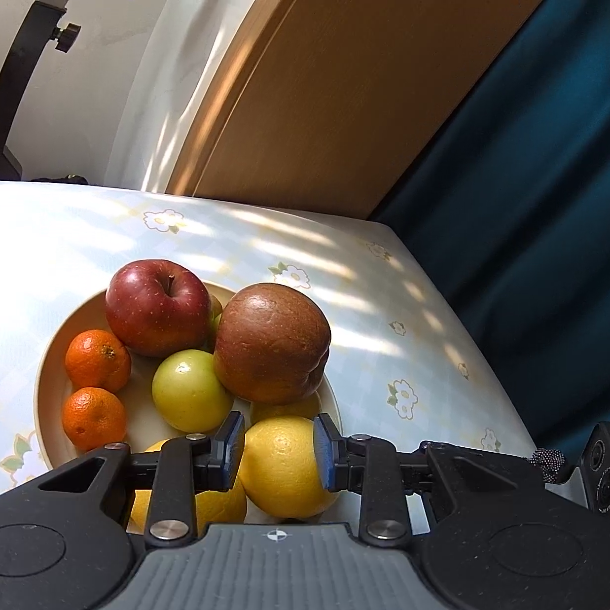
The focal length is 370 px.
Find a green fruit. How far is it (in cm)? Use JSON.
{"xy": [189, 390], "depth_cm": 18.8}
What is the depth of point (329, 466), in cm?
10.8
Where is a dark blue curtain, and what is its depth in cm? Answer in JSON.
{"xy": [556, 197], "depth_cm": 40.7}
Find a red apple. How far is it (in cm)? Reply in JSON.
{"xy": [157, 308], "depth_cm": 19.5}
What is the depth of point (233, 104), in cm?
33.5
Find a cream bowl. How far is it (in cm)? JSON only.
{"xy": [48, 375], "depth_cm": 17.3}
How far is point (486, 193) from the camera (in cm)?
48.7
